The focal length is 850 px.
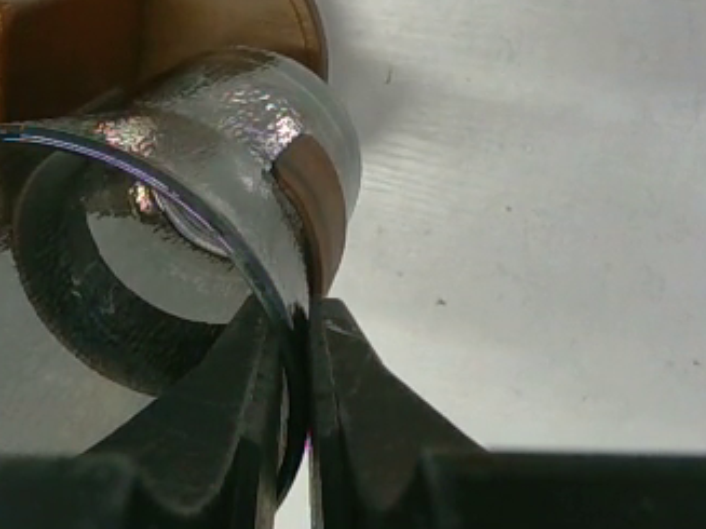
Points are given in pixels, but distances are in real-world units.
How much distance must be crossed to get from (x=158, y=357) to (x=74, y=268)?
27 millimetres

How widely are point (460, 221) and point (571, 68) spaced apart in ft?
0.20

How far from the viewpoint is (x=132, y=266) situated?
0.20 m

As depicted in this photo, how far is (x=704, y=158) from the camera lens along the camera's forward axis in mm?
269

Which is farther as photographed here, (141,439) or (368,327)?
(368,327)

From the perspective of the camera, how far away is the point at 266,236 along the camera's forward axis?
0.446ft

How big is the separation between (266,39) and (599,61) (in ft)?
0.34

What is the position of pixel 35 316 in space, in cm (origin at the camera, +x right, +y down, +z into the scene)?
(-6.8, 1.1, 18.0)

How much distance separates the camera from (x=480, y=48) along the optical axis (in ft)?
0.87

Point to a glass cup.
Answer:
[87, 266]

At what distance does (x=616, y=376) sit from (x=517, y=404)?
1.43 inches

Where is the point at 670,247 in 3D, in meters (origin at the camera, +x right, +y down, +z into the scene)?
(0.103, -0.006, 0.282)

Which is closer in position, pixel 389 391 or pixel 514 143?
pixel 389 391

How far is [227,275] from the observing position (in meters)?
0.20

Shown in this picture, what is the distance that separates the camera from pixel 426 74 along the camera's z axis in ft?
0.89

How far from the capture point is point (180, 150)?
0.446 feet

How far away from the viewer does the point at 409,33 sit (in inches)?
10.53

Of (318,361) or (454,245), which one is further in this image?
(454,245)
